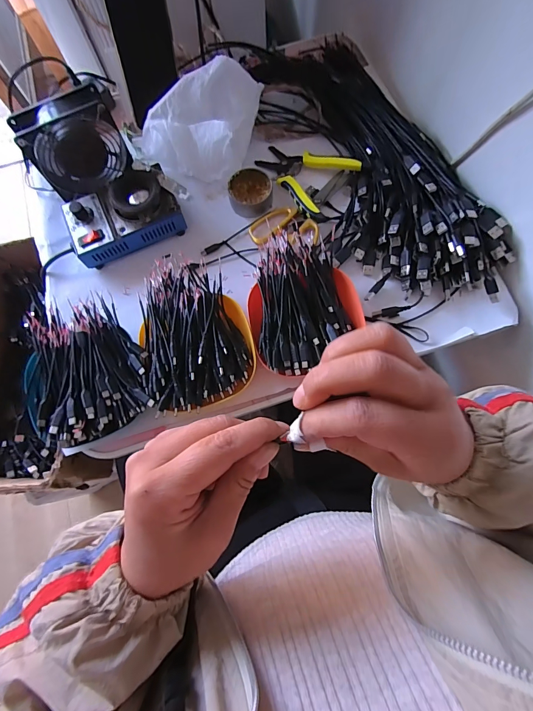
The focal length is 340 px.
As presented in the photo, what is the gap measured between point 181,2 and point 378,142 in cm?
33.6

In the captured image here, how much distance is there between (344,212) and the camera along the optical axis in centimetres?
48.2

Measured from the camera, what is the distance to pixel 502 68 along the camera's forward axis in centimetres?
36.7

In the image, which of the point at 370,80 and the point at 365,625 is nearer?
the point at 365,625

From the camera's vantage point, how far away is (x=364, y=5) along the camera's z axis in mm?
554

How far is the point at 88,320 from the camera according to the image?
421mm

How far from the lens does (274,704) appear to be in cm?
18.8

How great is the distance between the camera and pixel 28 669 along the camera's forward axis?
0.695 feet

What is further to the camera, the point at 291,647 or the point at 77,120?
the point at 77,120

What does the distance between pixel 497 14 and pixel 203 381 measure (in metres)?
0.494

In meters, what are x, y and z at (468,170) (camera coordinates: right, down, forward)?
(0.270, -0.247, 0.459)

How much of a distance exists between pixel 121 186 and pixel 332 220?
28.8 cm

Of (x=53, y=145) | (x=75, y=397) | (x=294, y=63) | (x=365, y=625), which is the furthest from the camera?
(x=294, y=63)

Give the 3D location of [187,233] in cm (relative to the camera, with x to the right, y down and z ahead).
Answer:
(-11.7, -17.9, 50.5)

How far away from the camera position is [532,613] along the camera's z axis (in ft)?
0.608

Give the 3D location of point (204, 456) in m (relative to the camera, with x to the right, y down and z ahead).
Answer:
(-0.031, 0.051, 0.174)

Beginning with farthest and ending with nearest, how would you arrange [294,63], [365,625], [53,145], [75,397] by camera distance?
[294,63] → [53,145] → [75,397] → [365,625]

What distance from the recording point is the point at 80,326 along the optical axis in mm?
417

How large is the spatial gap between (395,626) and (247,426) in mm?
151

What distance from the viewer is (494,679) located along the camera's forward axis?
147 millimetres

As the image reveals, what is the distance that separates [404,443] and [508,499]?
0.106 metres

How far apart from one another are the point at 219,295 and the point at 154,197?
0.165 metres

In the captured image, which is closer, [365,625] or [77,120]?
[365,625]
